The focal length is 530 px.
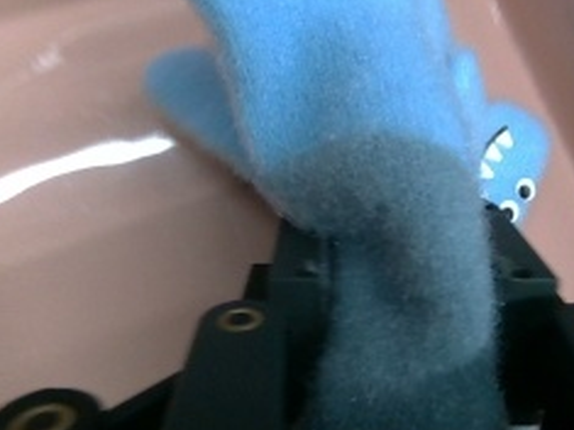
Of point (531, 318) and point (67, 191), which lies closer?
point (531, 318)

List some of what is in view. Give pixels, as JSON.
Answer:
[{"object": "blue glove", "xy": [338, 94]}]

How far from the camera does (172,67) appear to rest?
13.3 centimetres

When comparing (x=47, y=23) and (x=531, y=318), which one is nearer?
(x=531, y=318)

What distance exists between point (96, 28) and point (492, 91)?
0.368 ft

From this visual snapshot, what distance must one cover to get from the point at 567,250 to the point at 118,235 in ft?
0.399

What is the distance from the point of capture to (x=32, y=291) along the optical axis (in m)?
0.133

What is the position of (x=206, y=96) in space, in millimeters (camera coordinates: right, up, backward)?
(-19, 28, -126)

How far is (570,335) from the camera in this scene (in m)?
0.065

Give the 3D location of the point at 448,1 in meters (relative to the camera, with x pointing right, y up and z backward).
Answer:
(0.049, 0.065, -0.155)

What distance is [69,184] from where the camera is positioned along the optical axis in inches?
5.45

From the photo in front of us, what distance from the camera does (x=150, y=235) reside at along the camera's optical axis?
0.454 feet

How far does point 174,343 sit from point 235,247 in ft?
0.090

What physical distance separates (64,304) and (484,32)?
0.454ft

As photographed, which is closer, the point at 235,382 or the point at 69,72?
the point at 235,382

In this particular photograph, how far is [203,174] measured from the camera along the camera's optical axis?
5.49 inches

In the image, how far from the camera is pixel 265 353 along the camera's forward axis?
0.218ft

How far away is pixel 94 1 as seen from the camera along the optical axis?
0.475 ft
